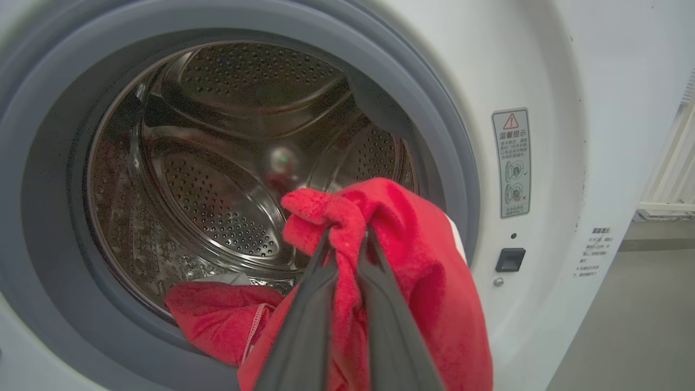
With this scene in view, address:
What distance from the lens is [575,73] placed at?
0.142 meters

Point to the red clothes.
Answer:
(380,228)

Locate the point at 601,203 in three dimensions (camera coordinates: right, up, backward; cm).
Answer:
(17.8, 0.4, -17.8)

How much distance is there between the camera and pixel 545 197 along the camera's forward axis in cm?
17.9

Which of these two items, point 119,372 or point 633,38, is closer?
point 633,38

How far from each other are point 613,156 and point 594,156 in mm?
14

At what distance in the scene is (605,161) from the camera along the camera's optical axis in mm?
165

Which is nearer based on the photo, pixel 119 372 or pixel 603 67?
pixel 603 67

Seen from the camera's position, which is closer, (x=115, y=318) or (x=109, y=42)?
(x=109, y=42)

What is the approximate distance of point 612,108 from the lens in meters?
0.151

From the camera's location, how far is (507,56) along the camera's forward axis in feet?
0.470

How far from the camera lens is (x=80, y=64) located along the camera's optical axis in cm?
13.7

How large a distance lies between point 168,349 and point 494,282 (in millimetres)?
300

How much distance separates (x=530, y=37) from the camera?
134 mm

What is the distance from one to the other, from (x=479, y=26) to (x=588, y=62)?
0.066m

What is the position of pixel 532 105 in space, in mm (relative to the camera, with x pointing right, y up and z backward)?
(111, 63, -154)

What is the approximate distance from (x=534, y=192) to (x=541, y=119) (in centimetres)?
5.0

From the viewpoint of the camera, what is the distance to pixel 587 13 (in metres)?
0.131
